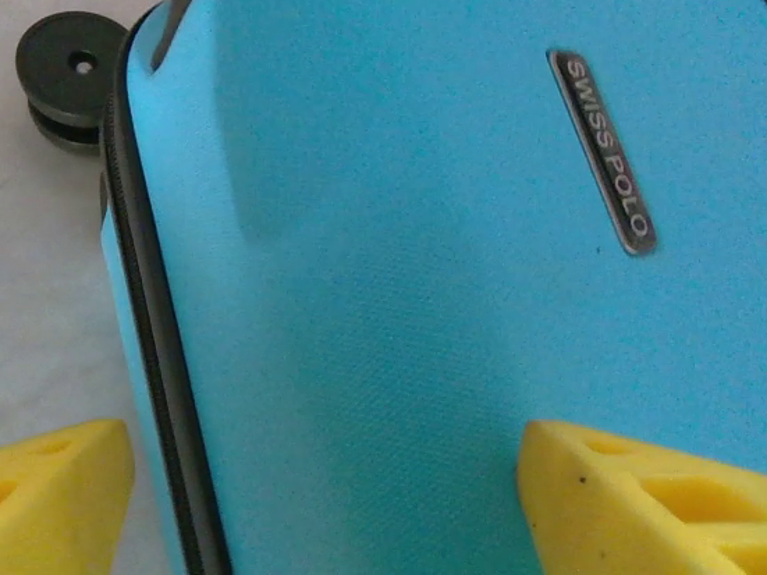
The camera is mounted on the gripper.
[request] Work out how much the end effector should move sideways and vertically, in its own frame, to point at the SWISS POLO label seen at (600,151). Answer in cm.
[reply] 6.8 centimetres to the right and 3.4 centimetres up.
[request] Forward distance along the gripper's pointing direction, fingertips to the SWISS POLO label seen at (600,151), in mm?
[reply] 61 millimetres.
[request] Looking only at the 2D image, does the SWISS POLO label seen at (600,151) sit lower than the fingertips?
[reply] No.
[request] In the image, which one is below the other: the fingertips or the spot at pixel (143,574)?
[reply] The spot at pixel (143,574).
